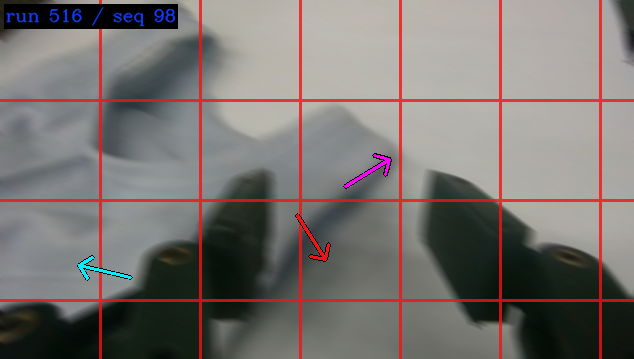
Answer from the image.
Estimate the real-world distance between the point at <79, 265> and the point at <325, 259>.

5.2 in

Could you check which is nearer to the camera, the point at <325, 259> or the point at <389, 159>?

The point at <325, 259>

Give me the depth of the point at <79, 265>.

6.8 in

